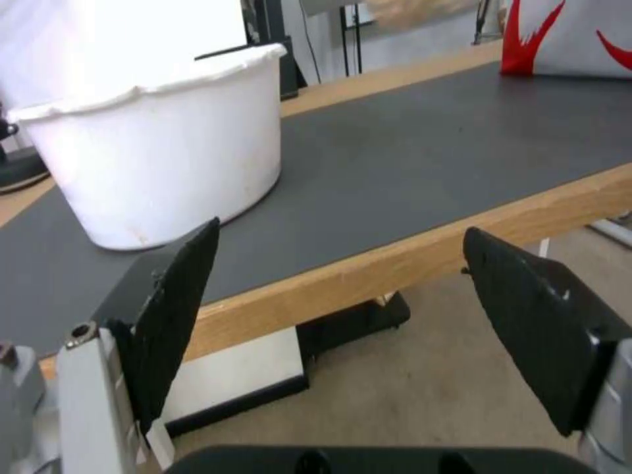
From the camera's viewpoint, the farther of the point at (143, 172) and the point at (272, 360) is the point at (272, 360).
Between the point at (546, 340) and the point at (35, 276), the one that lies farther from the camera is the point at (35, 276).
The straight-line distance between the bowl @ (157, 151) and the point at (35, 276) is 14.6 cm.
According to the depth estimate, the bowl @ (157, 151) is 21.8 cm from the camera.
